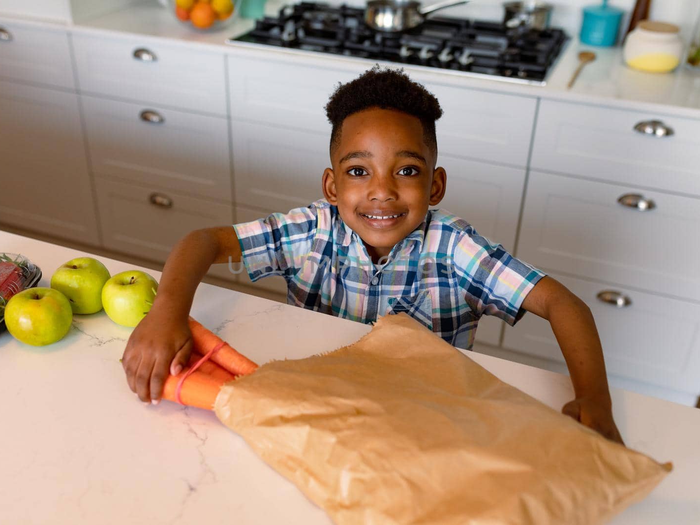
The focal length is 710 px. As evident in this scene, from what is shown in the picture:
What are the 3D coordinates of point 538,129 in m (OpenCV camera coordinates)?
(0.49, -0.34, 1.85)

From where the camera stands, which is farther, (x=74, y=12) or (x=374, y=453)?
(x=74, y=12)

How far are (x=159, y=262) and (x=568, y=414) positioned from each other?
6.49ft

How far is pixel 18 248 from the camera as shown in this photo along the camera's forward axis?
1164 mm

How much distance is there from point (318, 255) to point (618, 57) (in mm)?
1317

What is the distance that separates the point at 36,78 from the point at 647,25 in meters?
1.90

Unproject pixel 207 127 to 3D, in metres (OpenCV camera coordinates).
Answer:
(-0.44, -0.42, 2.21)

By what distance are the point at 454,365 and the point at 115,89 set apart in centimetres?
181

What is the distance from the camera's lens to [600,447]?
2.32 feet

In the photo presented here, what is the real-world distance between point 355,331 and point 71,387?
38 cm

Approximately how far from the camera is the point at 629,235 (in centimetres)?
191

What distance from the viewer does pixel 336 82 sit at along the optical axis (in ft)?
6.49

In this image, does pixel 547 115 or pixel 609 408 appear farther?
pixel 547 115

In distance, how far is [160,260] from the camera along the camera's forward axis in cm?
256

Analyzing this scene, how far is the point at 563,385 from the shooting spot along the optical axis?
3.04 feet

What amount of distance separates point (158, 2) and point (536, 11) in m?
1.28

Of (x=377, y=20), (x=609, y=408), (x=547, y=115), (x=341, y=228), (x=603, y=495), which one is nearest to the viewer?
(x=603, y=495)

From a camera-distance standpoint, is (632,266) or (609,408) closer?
(609,408)

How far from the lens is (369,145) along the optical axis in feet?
3.60

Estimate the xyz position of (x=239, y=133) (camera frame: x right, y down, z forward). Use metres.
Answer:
(-0.34, -0.39, 2.18)

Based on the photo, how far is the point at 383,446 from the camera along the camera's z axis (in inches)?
27.2

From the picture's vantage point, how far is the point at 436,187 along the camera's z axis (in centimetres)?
121

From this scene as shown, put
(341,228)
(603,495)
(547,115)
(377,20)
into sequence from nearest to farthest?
1. (603,495)
2. (341,228)
3. (547,115)
4. (377,20)
